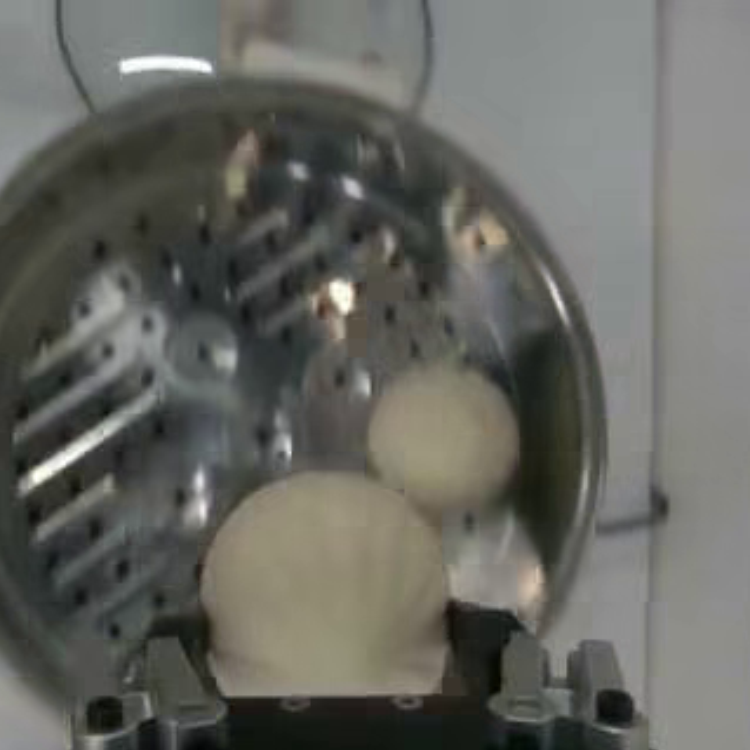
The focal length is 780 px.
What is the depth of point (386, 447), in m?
0.378
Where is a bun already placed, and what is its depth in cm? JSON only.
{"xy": [443, 433], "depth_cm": 36.8}
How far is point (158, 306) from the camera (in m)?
0.396
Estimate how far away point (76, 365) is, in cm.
38.5
